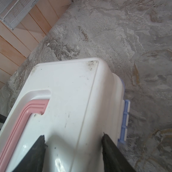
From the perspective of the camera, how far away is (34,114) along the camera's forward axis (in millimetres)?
116

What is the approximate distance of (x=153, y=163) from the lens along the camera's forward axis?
15.8 centimetres

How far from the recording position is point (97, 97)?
9.4cm

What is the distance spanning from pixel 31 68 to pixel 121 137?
1.475 ft

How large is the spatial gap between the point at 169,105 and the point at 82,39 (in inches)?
11.75

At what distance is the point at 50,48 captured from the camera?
438mm

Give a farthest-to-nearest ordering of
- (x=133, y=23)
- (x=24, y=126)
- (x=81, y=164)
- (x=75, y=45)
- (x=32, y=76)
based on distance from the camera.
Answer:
1. (x=75, y=45)
2. (x=133, y=23)
3. (x=32, y=76)
4. (x=24, y=126)
5. (x=81, y=164)

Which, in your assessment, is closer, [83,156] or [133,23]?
[83,156]

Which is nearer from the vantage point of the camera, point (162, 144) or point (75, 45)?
point (162, 144)

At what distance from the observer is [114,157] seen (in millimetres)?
72

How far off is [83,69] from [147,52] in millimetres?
190

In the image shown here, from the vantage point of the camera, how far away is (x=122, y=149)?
17.7 centimetres

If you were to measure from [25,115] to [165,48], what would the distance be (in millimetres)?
281

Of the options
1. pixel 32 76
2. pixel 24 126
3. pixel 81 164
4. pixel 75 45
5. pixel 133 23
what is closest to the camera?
pixel 81 164

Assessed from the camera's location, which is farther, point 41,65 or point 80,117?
point 41,65

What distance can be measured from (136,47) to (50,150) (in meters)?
0.265

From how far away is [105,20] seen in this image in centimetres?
35.5

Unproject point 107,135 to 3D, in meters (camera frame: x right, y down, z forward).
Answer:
(0.018, 0.041, 0.093)

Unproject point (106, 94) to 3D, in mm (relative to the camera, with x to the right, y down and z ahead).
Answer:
(19, 8, 104)

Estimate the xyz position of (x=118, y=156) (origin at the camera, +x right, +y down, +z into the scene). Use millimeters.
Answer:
(21, 44, 73)

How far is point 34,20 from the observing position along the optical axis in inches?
20.77

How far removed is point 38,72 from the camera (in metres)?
0.149

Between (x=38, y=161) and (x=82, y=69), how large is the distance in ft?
0.289
